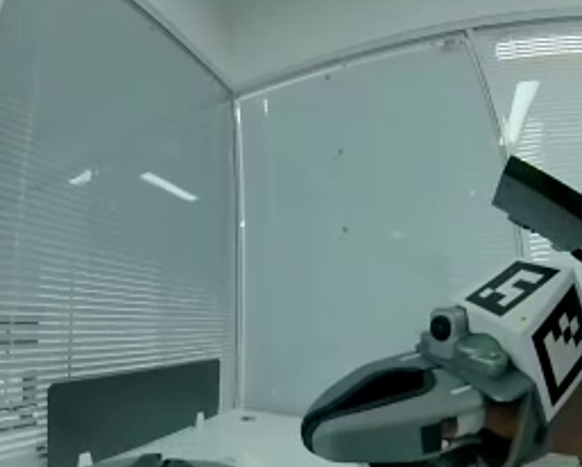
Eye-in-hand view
What's the distance from my viewpoint to the point at [281, 429]?
[A] 1.1 m [B] 2.2 m
[A]
What's the distance from my viewpoint to the point at [404, 21]?
[A] 0.8 m [B] 1.6 m
[B]
What's the distance from my viewpoint to the point at [250, 266]?
[A] 1.5 m [B] 3.0 m
[A]
What's the distance from my viewpoint to the point at [417, 39]?
[A] 1.5 m [B] 0.7 m
[A]
